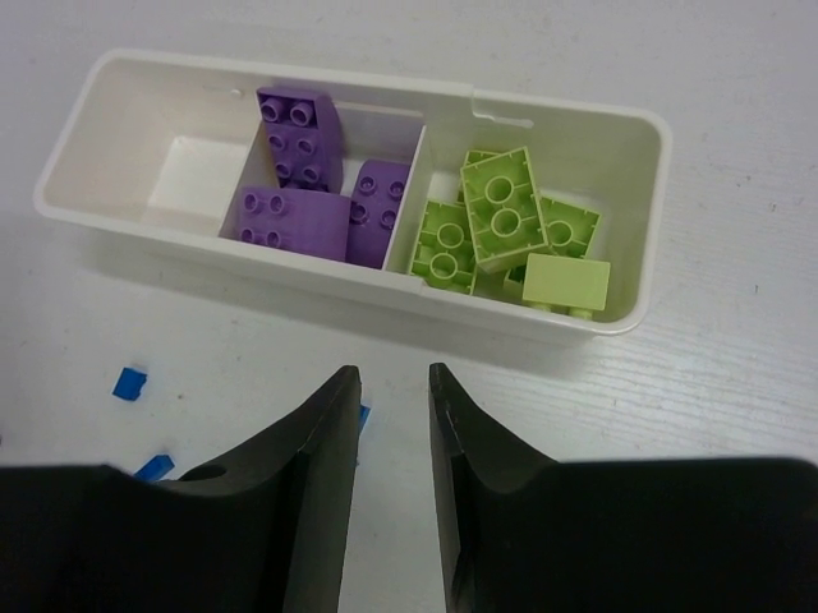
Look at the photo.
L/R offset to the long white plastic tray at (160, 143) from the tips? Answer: 14.5 centimetres to the left
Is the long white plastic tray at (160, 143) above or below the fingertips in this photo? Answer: above
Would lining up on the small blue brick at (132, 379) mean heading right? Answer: no
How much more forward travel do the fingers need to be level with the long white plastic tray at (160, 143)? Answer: about 19.1 centimetres
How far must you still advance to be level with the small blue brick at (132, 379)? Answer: about 6.4 centimetres
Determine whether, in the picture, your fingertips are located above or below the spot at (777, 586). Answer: above
